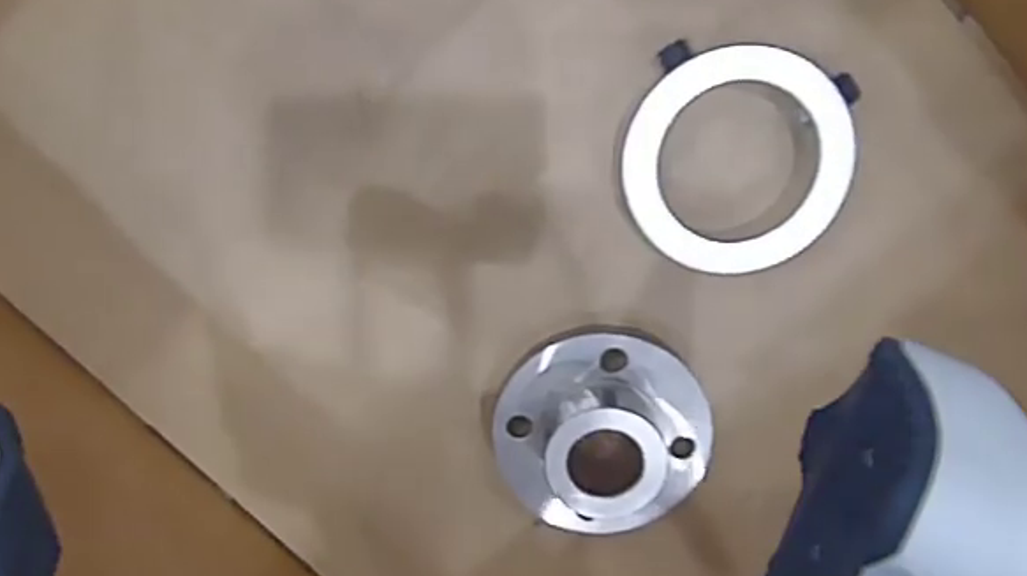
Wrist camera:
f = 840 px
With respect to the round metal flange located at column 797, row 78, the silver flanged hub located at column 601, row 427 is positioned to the left in the frame.
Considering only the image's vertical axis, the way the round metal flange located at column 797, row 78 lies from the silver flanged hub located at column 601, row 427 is up.
